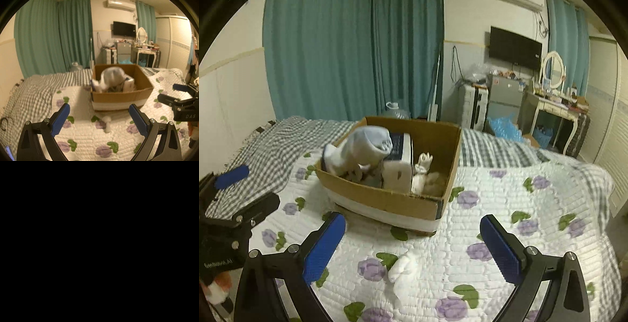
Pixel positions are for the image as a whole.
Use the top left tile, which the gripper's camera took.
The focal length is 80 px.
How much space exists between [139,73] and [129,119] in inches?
8.24

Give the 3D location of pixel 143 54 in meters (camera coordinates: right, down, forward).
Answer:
(1.427, -0.933, 2.038)

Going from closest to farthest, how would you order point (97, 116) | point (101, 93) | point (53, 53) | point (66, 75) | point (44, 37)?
point (101, 93), point (97, 116), point (66, 75), point (44, 37), point (53, 53)

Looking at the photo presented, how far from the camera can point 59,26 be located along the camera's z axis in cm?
143.7

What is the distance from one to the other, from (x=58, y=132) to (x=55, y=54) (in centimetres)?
181.4

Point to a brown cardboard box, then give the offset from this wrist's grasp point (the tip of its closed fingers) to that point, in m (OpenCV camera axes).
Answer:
[122,96], offset (0.071, 0.003, 0.089)

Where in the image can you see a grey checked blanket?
(30, 89)

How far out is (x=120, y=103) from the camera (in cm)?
24.2

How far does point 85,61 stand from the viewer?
7.197 feet

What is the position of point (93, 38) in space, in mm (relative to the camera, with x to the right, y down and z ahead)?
(-149, -1240, 1830)

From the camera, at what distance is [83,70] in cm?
55.6

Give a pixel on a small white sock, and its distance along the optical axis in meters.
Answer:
(107,123), 0.238 meters

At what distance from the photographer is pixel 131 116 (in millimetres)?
97

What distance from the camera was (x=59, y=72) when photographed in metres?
1.680

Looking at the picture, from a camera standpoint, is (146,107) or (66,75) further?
(66,75)

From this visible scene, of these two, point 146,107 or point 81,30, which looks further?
point 81,30

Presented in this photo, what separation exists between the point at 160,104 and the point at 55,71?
1754 millimetres

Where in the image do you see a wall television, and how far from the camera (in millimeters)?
(124, 29), 1682 millimeters

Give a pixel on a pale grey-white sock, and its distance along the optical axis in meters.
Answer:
(112, 76), 0.237 meters

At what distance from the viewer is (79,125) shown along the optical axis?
0.246 metres

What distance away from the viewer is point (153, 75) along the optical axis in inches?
18.15

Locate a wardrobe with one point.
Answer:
[179, 43]

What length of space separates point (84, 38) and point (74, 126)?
2165mm
